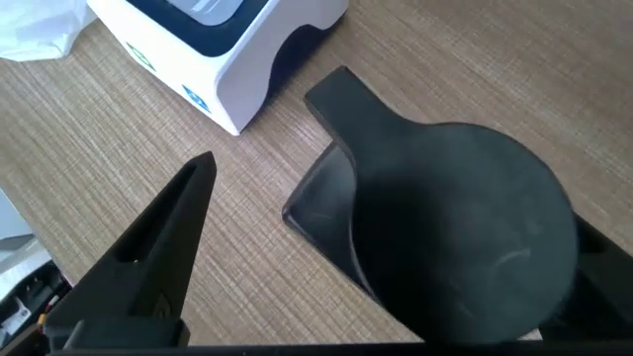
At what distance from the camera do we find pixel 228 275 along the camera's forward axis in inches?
6.89

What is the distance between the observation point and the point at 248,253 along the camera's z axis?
0.18 m

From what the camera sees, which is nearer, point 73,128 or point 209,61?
point 209,61

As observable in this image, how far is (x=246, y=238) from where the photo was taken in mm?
178

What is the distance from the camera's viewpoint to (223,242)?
17.9 cm

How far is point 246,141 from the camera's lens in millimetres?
190

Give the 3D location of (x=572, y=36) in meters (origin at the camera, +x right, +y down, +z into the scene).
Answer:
(0.149, -0.083, 0.187)

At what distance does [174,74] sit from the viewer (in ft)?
0.53

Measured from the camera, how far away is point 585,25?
0.616ft

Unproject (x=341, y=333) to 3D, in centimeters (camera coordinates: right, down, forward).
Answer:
(1.3, 7.9, 16.5)

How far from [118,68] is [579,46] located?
27.9cm

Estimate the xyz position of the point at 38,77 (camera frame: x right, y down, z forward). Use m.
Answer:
(-0.182, -0.066, 0.210)

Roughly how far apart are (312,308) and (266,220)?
52mm

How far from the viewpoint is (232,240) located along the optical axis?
17.9cm

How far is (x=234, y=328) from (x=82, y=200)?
11.7 centimetres

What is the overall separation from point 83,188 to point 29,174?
0.125 ft

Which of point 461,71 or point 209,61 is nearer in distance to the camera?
point 209,61

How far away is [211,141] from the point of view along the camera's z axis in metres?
0.19

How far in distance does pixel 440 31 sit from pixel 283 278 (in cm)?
17.2

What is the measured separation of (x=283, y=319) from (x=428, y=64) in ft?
0.55
